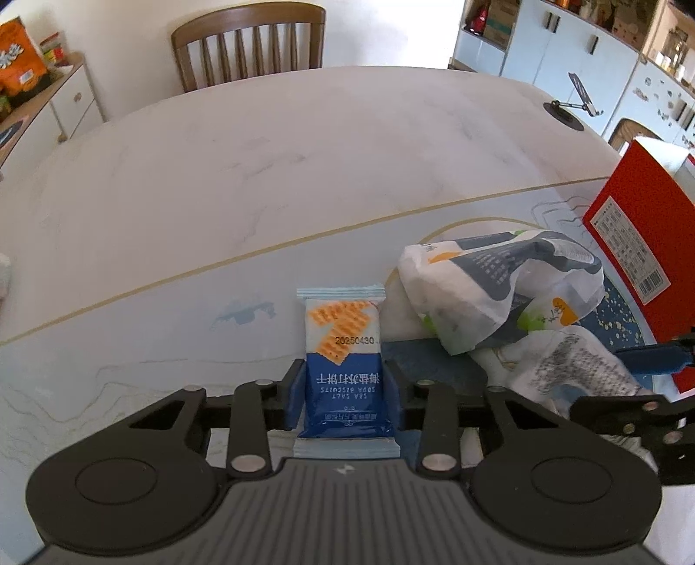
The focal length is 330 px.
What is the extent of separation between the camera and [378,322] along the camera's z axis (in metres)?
0.165

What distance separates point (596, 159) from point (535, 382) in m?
0.401

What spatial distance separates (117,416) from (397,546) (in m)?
0.182

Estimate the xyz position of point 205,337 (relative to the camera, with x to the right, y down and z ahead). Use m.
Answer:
(-0.082, 0.028, 0.179)

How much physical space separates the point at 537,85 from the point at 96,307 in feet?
8.671

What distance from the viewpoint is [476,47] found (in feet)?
6.704

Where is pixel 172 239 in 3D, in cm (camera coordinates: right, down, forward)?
(-12.8, -3.8, 21.6)

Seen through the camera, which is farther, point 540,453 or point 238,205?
point 238,205

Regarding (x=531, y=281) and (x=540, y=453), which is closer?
(x=540, y=453)

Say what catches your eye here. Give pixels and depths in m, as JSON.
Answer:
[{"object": "wooden chair", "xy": [247, 48], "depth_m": 0.780}, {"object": "phone stand", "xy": [567, 117], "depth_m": 0.401}, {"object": "blue-and-white biscuit packet", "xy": [343, 330], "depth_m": 0.162}]

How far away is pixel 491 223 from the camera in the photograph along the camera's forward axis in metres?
0.244

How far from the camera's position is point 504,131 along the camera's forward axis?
335 millimetres

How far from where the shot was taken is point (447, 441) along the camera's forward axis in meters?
0.066

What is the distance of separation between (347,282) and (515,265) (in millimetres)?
104

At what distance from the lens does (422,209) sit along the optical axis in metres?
0.244

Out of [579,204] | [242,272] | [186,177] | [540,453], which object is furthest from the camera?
[579,204]

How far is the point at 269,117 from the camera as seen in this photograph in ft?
1.001

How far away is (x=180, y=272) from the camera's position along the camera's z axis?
20.1 cm
